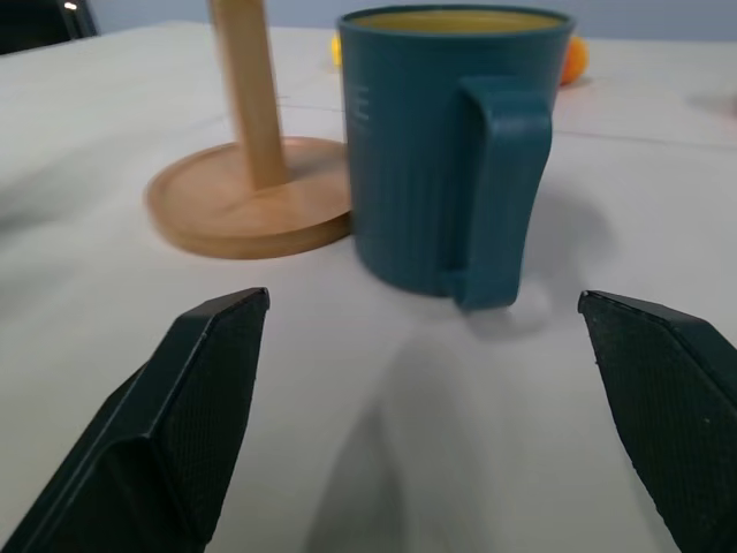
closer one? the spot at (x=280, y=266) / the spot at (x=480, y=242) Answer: spot at (x=480, y=242)
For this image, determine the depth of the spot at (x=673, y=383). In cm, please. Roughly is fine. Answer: 7
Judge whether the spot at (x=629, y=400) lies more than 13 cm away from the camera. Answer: No
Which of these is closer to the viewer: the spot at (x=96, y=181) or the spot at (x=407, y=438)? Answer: spot at (x=407, y=438)
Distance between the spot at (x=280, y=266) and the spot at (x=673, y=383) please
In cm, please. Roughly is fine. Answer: 16
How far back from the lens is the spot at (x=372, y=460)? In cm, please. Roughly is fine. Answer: 12
